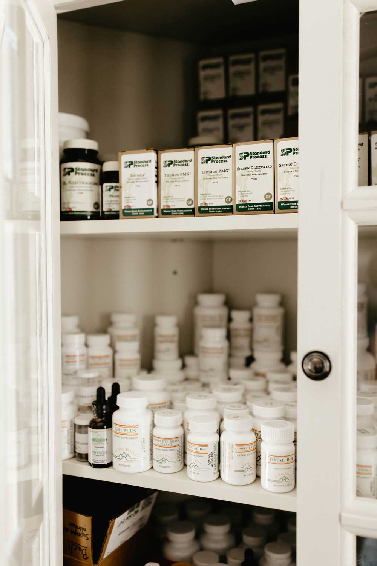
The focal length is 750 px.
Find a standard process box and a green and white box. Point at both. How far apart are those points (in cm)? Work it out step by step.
Standard process box: pixel (253, 177), depth ≈ 99.2 cm
Green and white box: pixel (286, 175), depth ≈ 97.3 cm
Difference across the image ≈ 4.2 cm
Depth difference = 99.2 - 97.3 = 1.9 cm
Total distance = √(difference across the image² + depth difference²) = √(4.2² + 1.9²) = 4.6 cm
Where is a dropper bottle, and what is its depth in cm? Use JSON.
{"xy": [100, 433], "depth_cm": 103.6}
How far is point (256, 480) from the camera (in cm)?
98.9
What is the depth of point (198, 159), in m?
1.027
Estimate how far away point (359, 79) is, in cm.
88.7
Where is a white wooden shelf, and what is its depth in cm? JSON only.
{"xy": [186, 485], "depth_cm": 98.5}
